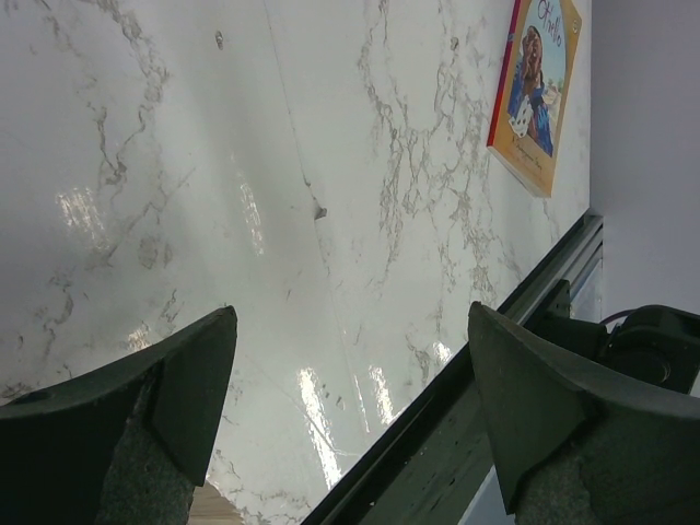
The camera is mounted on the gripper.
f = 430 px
The surface at column 533, row 84 is at a depth of 38.9 centimeters.
The surface at column 527, row 347 is at a depth of 10.3 centimeters.
The surface at column 26, row 368 is at a depth of 13.1 centimeters.
The surface at column 194, row 354 is at a depth of 11.1 centimeters.
The surface at column 395, row 445 is at a depth of 30.1 centimeters.
The surface at column 34, row 72 is at a depth of 12.5 centimeters.
